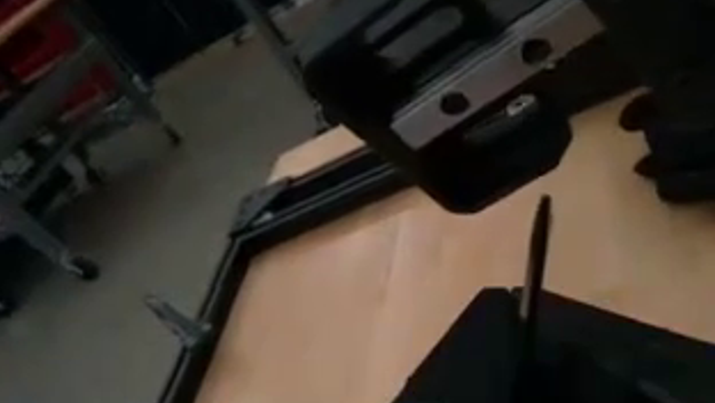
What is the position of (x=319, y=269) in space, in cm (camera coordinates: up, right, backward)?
(-5.5, -2.9, -61.4)

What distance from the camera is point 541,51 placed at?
0.15m

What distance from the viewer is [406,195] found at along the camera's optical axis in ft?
2.02

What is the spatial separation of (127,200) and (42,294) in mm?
585

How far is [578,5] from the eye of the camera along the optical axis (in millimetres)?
138

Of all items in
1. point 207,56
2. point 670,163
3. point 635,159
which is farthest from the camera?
point 207,56

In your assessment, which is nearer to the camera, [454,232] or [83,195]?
[454,232]

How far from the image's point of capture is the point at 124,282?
119.60 inches

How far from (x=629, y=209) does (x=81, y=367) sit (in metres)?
2.59

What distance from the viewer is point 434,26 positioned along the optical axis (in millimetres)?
153

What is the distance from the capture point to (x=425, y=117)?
15.4 cm

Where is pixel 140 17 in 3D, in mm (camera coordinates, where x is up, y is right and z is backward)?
(1128, -1302, -4716)

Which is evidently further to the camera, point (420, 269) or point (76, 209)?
point (76, 209)

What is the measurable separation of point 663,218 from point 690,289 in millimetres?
62

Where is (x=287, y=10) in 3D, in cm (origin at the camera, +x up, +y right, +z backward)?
(101.5, -35.7, -400.0)

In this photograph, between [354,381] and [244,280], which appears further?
[244,280]

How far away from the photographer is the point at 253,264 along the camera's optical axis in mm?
687

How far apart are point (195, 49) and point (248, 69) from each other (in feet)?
2.36

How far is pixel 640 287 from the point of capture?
1.283ft

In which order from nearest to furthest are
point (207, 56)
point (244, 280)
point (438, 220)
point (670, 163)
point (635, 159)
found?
point (670, 163), point (635, 159), point (438, 220), point (244, 280), point (207, 56)

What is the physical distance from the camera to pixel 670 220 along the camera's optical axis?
0.41 m

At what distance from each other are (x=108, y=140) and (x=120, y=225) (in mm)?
1415

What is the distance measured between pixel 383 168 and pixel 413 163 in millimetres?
481
